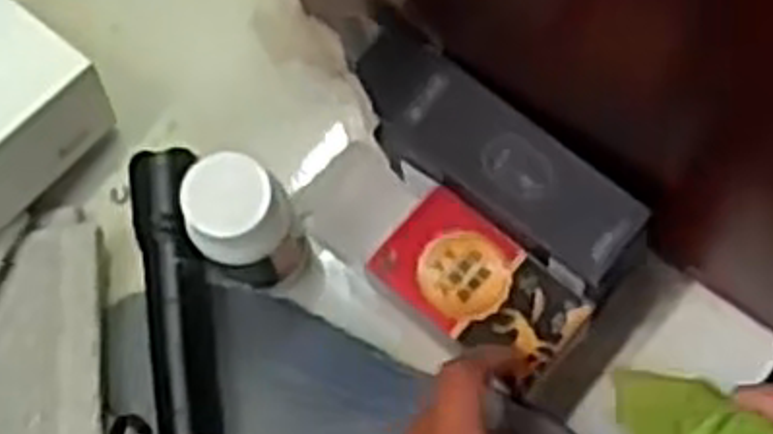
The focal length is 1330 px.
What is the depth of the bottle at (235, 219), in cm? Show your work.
Endpoints: (214, 153), (266, 287)
True size: about 6.4 cm
Apparent size = sqrt((266 - 214)^2 + (287 - 153)^2) = 144 px
Distance from the camera = focal length * true size / apparent size = 1330 * 6.4 / 144 = 59.1 cm
